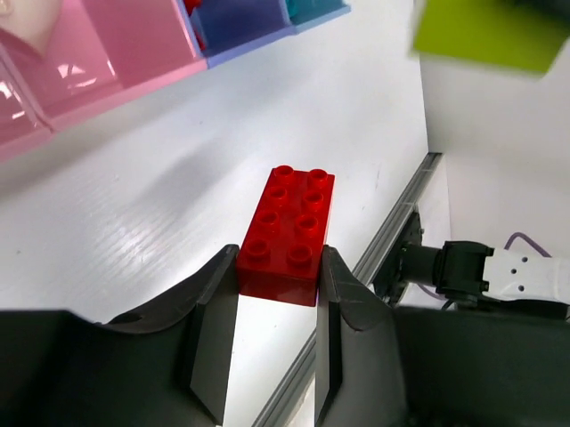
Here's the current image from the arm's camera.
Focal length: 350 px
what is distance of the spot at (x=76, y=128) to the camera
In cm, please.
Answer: 18.6cm.
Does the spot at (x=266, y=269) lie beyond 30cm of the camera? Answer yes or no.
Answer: No.
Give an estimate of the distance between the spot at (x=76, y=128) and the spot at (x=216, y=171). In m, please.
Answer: 0.101m.
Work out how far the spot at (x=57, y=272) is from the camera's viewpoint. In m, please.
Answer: 0.186m.
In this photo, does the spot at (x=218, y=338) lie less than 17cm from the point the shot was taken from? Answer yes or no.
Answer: Yes.
